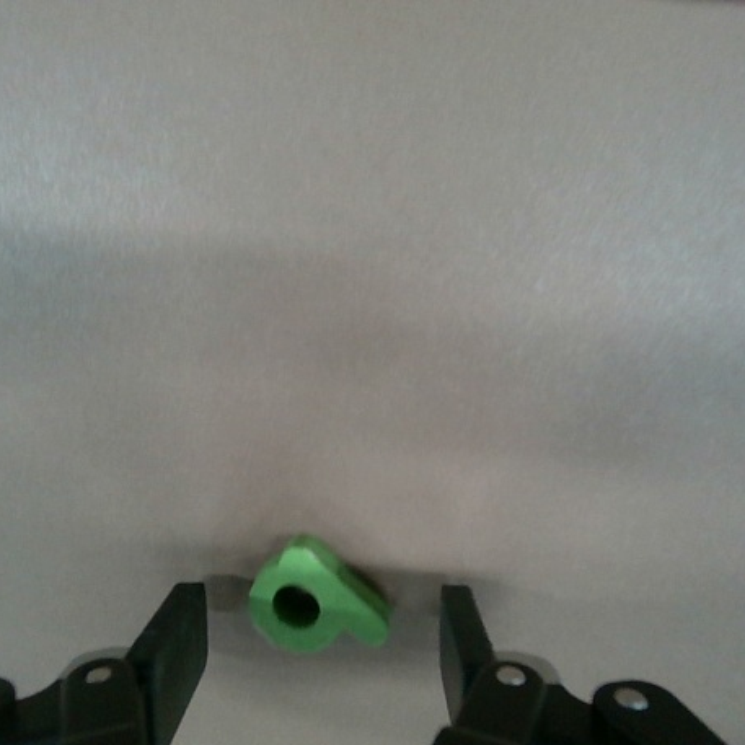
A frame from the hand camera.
**Question:** In the camera on the hand, the small green foam letter at (315,599) is how much up or down from the gripper center line, in meters? Tell me briefly.
**Answer:** Approximately 0.015 m up.

**Question:** The small green foam letter at (315,599) — depth, in meters? Tell me briefly.
**Answer:** That's 0.153 m.

